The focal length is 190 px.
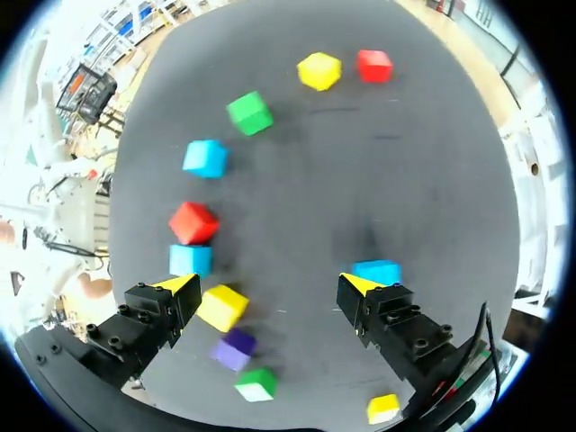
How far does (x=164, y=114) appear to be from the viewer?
0.770 ft

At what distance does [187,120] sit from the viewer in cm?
21.7

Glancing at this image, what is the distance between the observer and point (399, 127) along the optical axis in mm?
151

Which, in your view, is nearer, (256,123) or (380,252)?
(380,252)

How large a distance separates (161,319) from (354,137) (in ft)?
0.641

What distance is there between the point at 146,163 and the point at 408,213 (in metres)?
0.329

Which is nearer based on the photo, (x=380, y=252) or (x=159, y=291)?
(x=159, y=291)

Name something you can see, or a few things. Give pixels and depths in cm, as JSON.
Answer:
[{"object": "blue cube", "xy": [375, 270], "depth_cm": 11.5}]

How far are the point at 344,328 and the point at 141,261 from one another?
256mm

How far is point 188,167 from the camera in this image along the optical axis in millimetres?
163

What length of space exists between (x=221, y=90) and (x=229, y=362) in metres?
0.311

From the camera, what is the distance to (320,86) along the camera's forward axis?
0.170m

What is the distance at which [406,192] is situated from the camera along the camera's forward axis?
14.3 centimetres

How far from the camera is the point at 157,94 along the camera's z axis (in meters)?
0.253

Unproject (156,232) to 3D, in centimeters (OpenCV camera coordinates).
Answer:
(-15.1, 2.8, 20.4)

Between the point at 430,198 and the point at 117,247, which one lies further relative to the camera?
the point at 117,247

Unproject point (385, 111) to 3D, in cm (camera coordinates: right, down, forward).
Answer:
(11.5, -10.4, 15.6)

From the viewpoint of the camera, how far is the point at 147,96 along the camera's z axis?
266 mm
